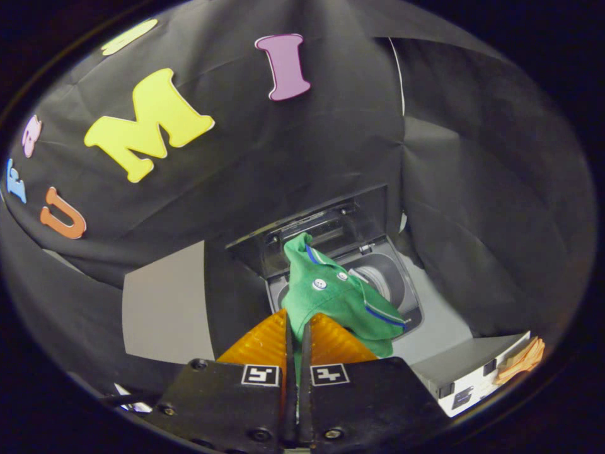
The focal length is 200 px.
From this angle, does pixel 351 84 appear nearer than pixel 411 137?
Yes

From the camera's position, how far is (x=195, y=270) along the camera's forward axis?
388mm

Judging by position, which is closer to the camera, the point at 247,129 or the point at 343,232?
the point at 343,232

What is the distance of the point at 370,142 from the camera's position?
0.715 m

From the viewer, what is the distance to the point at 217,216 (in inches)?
32.03

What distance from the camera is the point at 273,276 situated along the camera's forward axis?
1.774 feet

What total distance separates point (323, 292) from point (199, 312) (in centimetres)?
30.9

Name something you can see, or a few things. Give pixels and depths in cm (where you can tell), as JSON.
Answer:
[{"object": "white box", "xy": [474, 372]}, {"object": "green shirt", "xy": [335, 299], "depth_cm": 13.5}, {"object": "pale grey panel", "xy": [169, 309], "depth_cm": 33.5}, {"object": "washing machine", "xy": [404, 297], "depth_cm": 42.4}]

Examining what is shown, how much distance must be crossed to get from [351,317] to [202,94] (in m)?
0.628

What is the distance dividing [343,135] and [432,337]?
1281mm

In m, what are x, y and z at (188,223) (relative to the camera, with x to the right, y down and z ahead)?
(-0.484, -0.019, 0.764)

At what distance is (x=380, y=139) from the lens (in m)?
0.694

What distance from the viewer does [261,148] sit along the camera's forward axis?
0.638 meters

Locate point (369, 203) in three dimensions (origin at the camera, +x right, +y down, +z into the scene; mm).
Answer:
(137, -54, 398)

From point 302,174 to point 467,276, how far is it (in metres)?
0.888

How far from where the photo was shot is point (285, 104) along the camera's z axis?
20.93 inches

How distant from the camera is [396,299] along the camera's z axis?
44.6 cm

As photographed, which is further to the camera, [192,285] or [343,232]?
[343,232]
